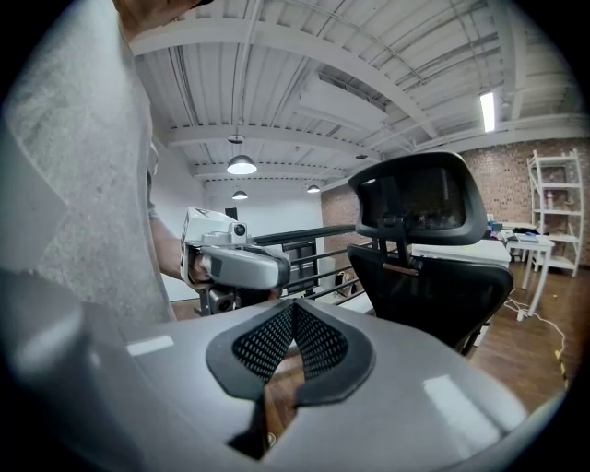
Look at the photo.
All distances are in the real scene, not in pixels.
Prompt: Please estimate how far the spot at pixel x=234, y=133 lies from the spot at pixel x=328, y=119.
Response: About 1.71 m

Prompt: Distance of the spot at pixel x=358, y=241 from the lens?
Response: About 5.37 m

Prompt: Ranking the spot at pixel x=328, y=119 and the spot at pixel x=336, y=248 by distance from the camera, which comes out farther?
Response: The spot at pixel x=336, y=248

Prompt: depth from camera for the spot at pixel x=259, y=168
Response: About 4.24 m

